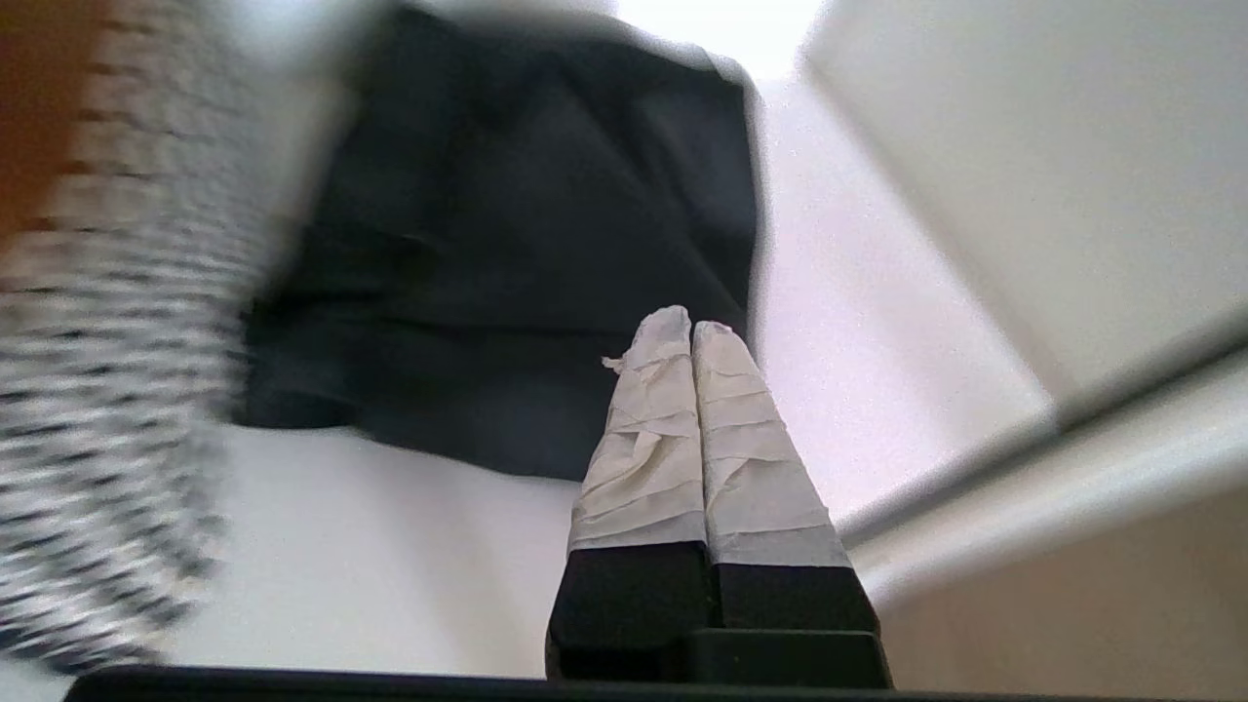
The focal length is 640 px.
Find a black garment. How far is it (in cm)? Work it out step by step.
Position in the image: (534, 211)
Edge pixels: (316, 209), (747, 289)
Apparent size = sqrt((747 - 316)**2 + (289 - 209)**2) = 438 px
True size ~ 28.1 cm
Depth = focal length * true size / apparent size = 640 * 28.1 / 438 = 41.1 cm
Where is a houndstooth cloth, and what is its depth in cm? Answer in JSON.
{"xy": [128, 284], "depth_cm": 22.8}
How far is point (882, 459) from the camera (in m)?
0.505
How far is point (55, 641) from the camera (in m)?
0.232
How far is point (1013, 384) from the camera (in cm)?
61.5
